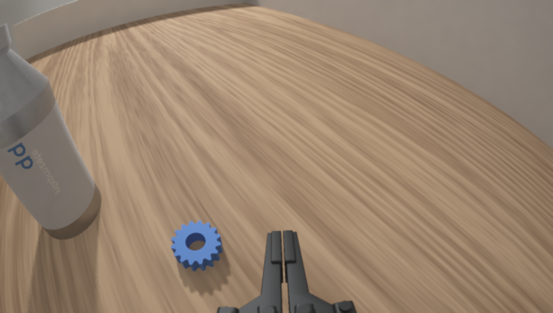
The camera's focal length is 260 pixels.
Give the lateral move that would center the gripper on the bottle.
left by 149 millimeters

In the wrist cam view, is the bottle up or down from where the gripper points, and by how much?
up by 51 millimeters

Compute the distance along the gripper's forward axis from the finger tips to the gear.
approximately 30 millimeters

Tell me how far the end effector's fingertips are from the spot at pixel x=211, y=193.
approximately 93 millimeters

